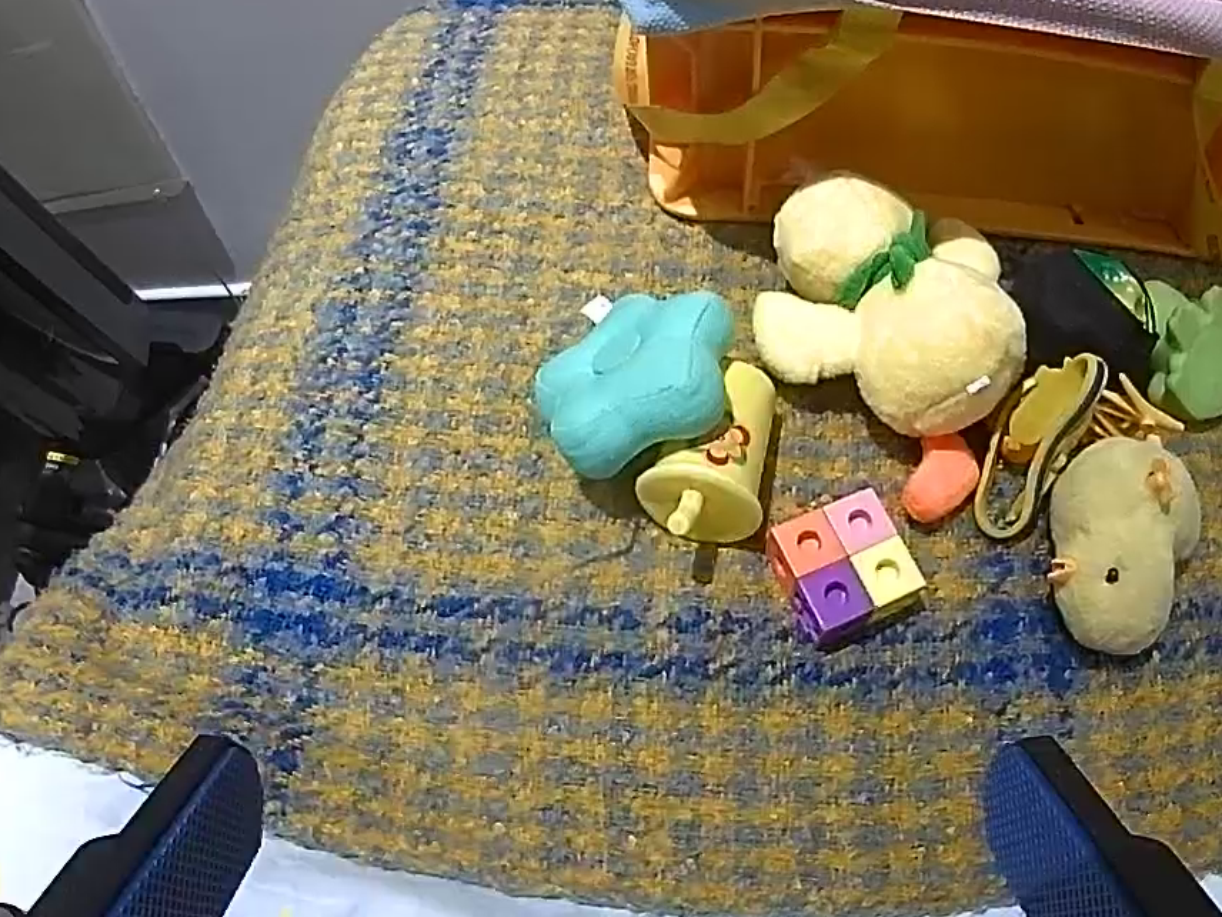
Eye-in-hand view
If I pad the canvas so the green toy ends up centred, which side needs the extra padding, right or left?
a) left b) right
b)
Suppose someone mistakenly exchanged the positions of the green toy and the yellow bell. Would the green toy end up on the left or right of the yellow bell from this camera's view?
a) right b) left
b)
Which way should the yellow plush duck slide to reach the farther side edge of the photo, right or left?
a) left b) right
a)
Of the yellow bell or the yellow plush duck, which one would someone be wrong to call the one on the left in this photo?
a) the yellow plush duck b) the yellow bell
a)
